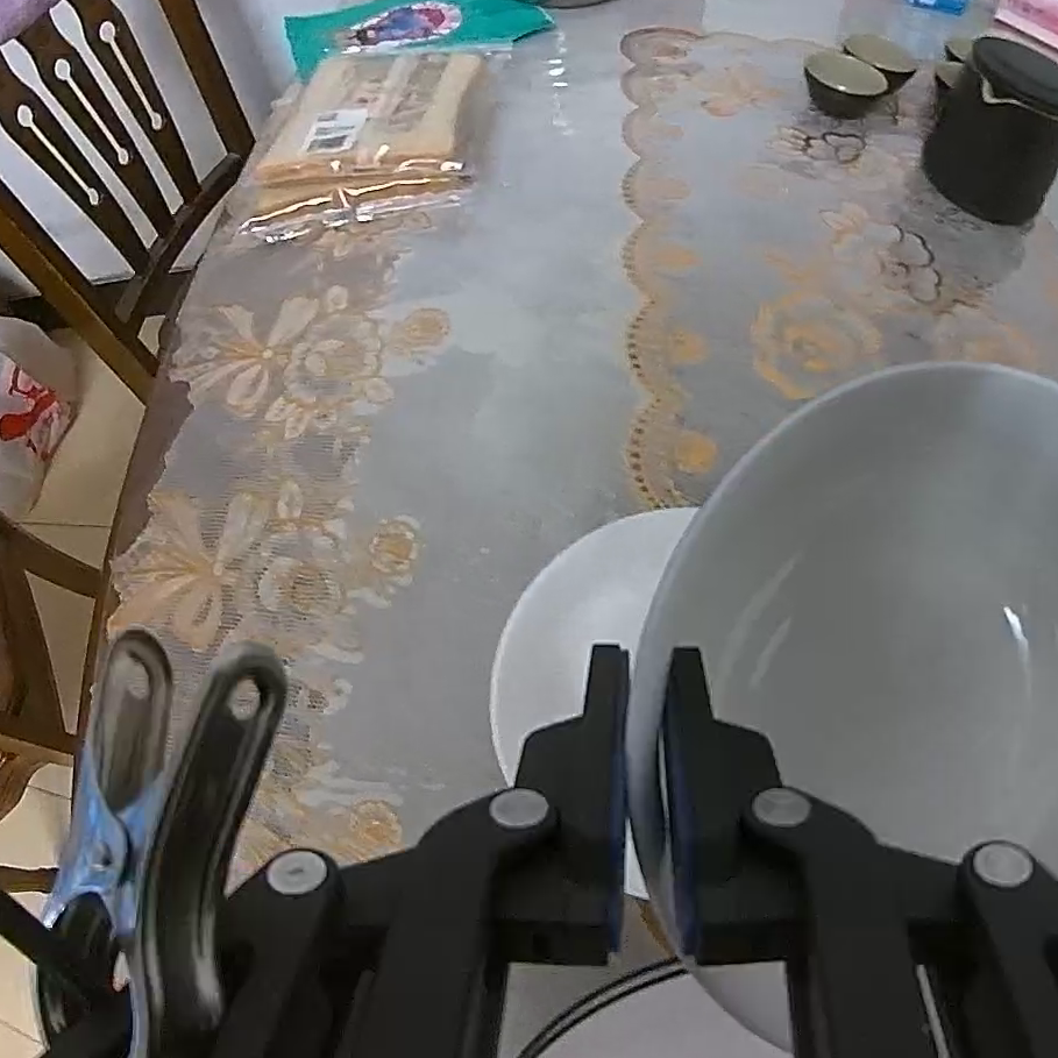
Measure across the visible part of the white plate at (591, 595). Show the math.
Real size ≈ 9.1 cm
Edge pixels: (491, 722), (673, 509)
Size in the image = √((673 − 491)² + (722 − 509)²) = 280 px
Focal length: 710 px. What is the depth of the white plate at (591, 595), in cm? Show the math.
Depth = focal length × real size ÷ size in the image = 710 × 9.1 ÷ 280 = 23.1 cm
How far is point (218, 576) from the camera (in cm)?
28.0
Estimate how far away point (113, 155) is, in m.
0.574
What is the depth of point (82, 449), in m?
1.108
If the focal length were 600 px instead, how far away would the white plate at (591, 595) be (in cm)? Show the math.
Depth = focal length × real size ÷ size in the image = 600 × 9.1 ÷ 280 = 19.5 cm
